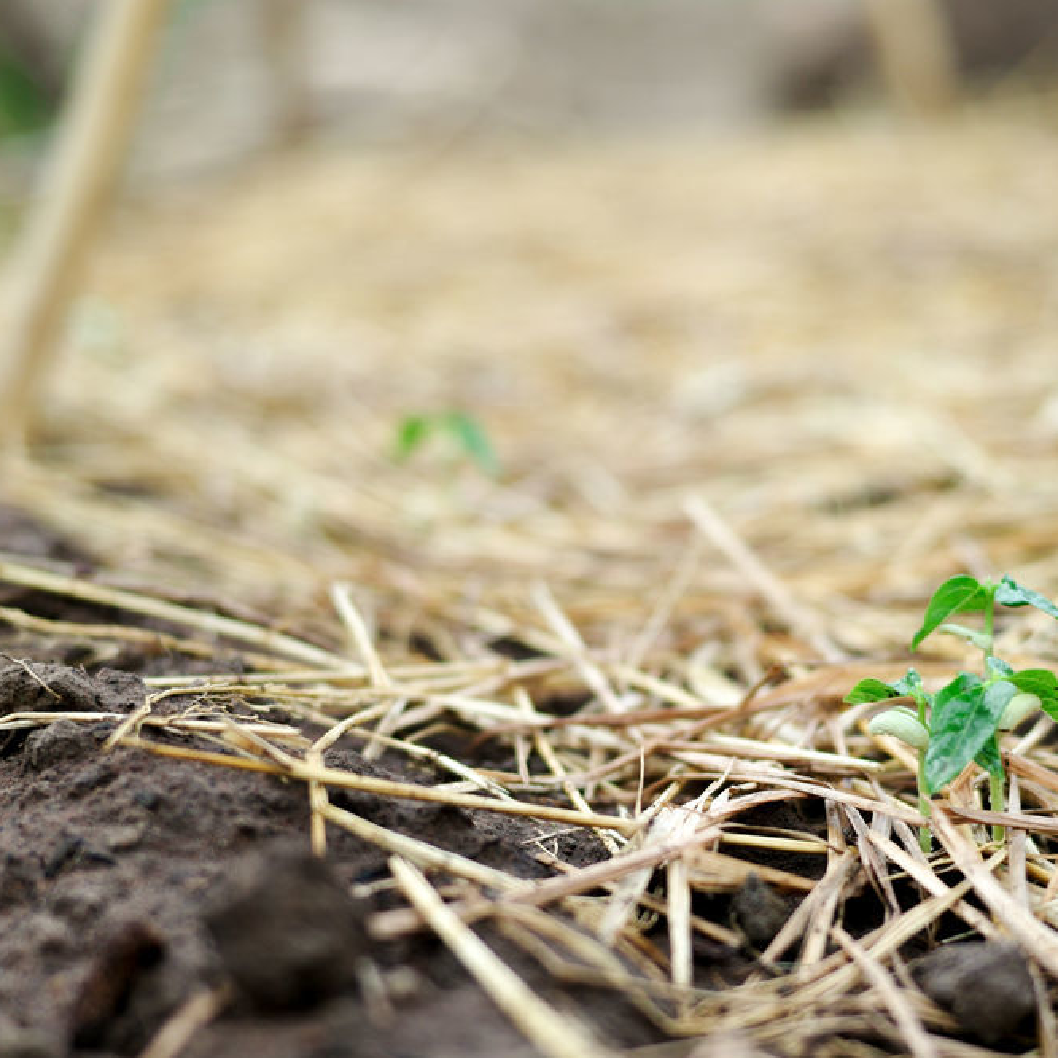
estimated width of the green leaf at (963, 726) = 1.8 cm
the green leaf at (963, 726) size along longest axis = 3.5 cm
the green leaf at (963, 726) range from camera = 41.2 cm
